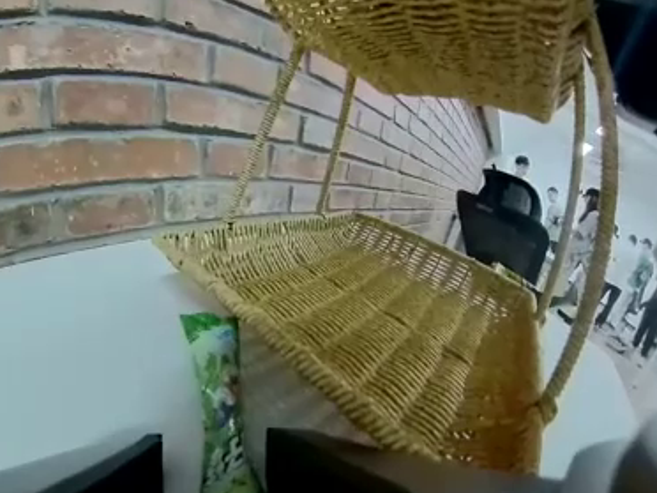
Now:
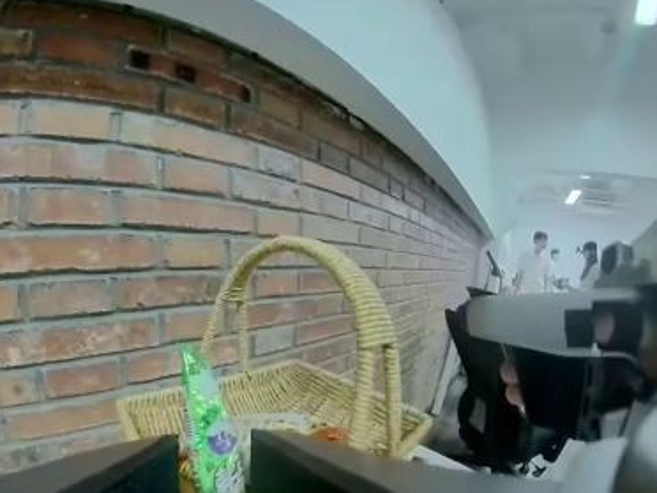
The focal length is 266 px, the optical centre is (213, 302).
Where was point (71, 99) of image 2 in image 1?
out of view
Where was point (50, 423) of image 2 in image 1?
[55, 167]
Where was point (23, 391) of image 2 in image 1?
[22, 111]
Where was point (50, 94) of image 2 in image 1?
out of view
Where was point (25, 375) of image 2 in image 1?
[28, 86]
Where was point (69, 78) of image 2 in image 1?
out of view
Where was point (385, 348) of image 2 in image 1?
moved
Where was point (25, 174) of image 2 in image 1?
out of view
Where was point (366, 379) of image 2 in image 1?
moved
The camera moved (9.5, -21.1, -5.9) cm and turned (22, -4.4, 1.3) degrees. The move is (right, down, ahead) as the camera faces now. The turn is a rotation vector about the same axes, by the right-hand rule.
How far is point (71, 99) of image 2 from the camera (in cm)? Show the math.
In image 1: out of view, so can't triangulate
Estimated depth ≈ 27.8 cm
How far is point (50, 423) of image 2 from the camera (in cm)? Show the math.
In image 1: (55, 167)
Lens distortion: too large to triangulate
Estimated depth ≈ 33.4 cm
